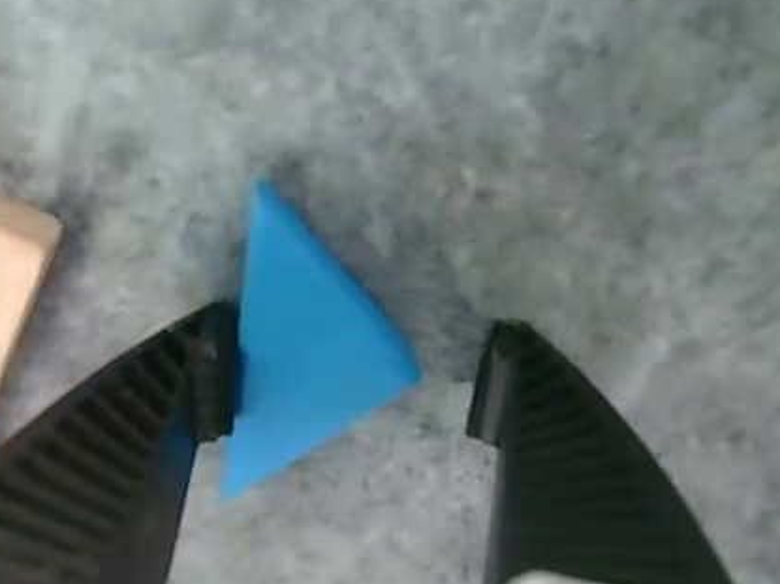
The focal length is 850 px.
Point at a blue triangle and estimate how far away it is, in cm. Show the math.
Pixel: (309, 348)
Opposite edges: (238, 338), (414, 356)
Size in the image = √((414 − 238)² + (356 − 338)²) = 177 px
True size ≈ 2.3 cm
Distance from the camera = focal length × true size / size in the image = 850 × 2.3 / 177 = 11.0 cm
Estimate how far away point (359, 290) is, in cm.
11.1
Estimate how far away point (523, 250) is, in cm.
11.2
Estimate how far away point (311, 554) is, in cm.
13.6
